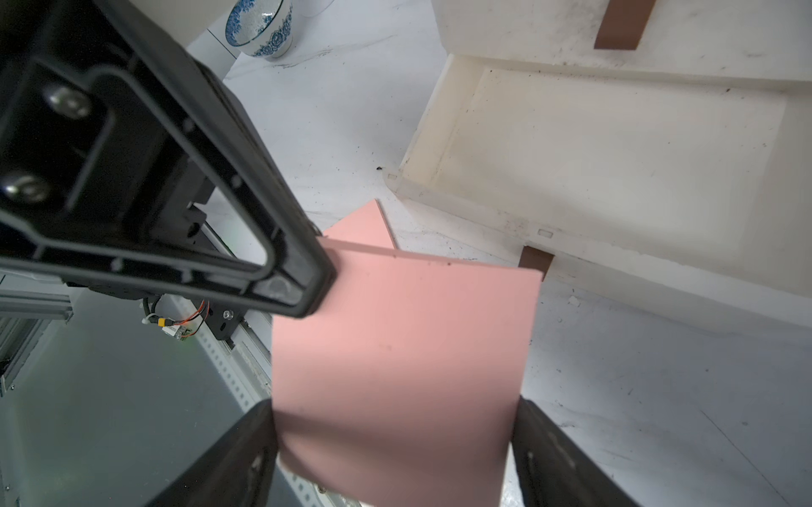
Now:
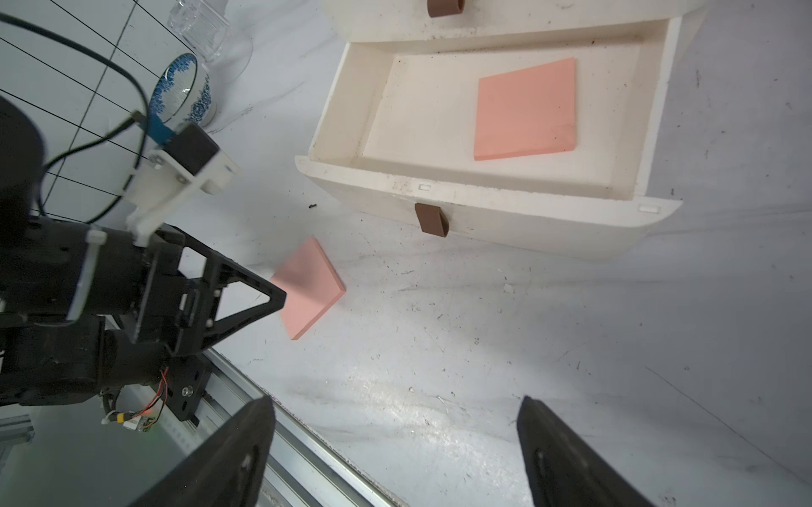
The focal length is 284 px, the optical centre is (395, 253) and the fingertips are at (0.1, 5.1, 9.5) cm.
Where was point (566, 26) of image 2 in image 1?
[736, 74]
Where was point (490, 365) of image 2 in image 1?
[538, 368]
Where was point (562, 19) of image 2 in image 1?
[738, 67]
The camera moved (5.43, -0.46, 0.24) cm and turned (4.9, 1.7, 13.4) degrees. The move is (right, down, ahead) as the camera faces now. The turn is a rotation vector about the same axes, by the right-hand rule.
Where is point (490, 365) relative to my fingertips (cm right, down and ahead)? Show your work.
Same point in image 1: (538, 368)
Lens distortion: small
Corrected for the turn = (538, 368) rotated by (-4.9, -1.7, -13.4) degrees = (558, 358)
Parallax in x = 558 − 490 = 68 px
Pixels from centre = 558 − 395 = 163 px
Depth = (focal length × move right − pixels from centre × move ahead) / parallax = (284 × 5.43 − 163 × 0.24) / 68 = (1542.12 − 39.12) / 68 = 1503 / 68 = 22.1 cm
Right of the camera ≈ 7.4 cm
Down from the camera ≈ 8.1 cm
From the fingertips = (right, down, depth) − fingertips = (7.4, 8.1, 22.1) − (0.1, 5.1, 9.5) = (7.3, 3.0, 12.6) cm
Between the fingers? no
